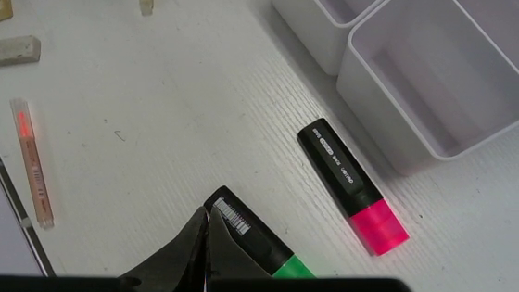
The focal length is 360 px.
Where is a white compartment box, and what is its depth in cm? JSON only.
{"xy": [429, 78], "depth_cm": 24.3}
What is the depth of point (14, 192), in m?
0.319
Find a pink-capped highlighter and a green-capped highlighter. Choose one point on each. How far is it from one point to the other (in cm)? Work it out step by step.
Pink-capped highlighter: at (380, 230), depth: about 24.6 cm
Green-capped highlighter: at (256, 239), depth: about 26.1 cm
Difference in the image plane: about 8.4 cm
Depth difference = 26.1 - 24.6 = 1.5 cm
Total distance = sqrt(difference in the image plane^2 + depth difference^2) = sqrt(8.4^2 + 1.5^2) = 8.5 cm
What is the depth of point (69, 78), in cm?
32.5
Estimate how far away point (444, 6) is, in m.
0.193
